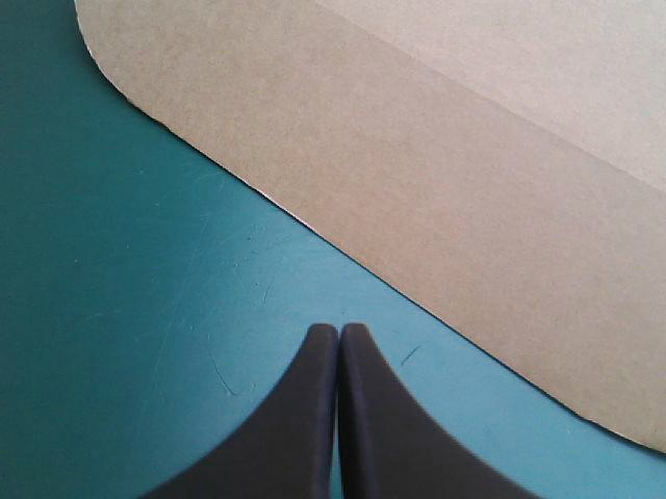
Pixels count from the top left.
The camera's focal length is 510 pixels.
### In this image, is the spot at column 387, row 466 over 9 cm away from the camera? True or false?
False

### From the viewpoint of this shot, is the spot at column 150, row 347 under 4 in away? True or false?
False

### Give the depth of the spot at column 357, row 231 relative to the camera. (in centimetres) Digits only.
25.2

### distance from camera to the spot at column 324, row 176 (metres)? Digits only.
0.265

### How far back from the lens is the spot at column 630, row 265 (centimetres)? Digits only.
23.8

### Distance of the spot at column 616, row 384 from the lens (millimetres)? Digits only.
219

